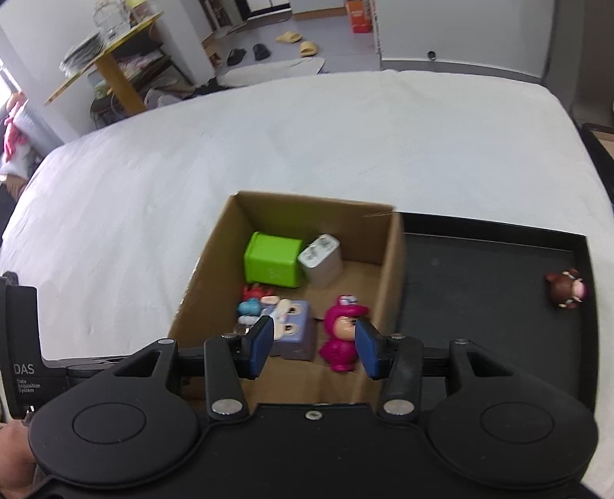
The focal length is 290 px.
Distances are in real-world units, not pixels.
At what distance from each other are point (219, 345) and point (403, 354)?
5.8 cm

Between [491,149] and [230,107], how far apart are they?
0.52m

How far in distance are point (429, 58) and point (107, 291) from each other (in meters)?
1.59

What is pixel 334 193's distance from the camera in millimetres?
378

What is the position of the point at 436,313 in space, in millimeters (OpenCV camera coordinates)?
(128, 63, 265)

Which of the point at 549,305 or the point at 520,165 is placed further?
the point at 520,165

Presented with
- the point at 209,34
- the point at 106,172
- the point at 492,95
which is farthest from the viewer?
the point at 209,34

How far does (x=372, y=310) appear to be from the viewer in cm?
27.0

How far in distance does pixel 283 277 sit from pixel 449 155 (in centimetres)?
28.6

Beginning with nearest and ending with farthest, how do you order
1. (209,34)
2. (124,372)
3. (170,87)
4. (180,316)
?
1. (124,372)
2. (180,316)
3. (170,87)
4. (209,34)

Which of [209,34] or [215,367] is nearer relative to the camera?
[215,367]

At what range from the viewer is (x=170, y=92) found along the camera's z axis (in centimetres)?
134.5

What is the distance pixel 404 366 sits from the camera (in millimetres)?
73

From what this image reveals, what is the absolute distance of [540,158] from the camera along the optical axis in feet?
1.04

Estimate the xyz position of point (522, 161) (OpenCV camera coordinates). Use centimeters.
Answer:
(31.0, -13.0, 32.4)

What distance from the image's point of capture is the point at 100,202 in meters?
0.54

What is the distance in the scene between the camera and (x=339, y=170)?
396mm

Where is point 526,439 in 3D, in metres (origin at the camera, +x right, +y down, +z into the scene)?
(0.043, 0.037, 0.036)

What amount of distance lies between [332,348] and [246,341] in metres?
0.16

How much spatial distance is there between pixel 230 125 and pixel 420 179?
0.38 m

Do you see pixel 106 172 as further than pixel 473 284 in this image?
Yes

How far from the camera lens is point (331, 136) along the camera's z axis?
0.43 m

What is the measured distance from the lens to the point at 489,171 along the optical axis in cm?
33.2
